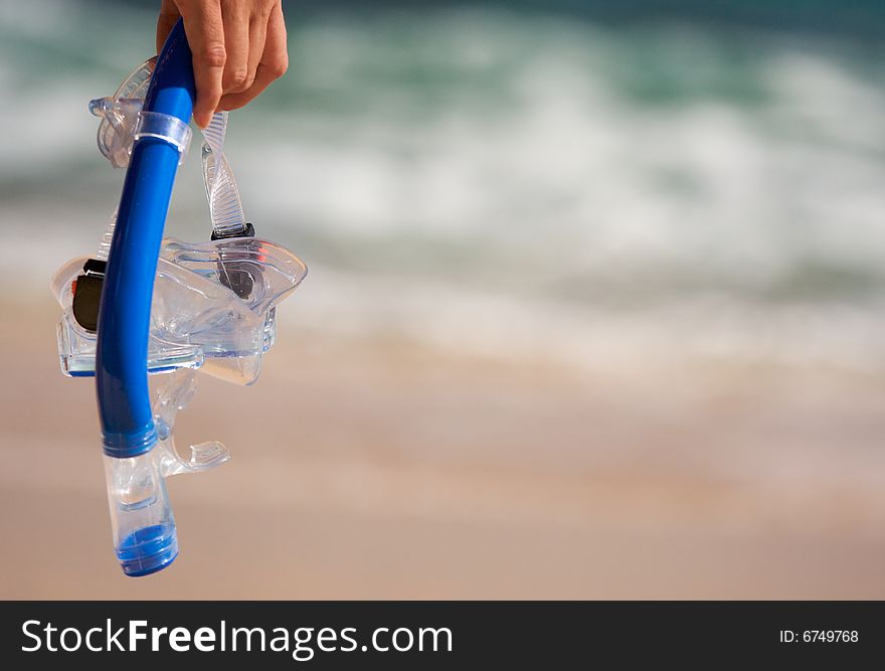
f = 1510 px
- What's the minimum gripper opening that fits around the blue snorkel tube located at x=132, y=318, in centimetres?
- 2.5 centimeters
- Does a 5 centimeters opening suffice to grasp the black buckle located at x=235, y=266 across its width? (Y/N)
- Y
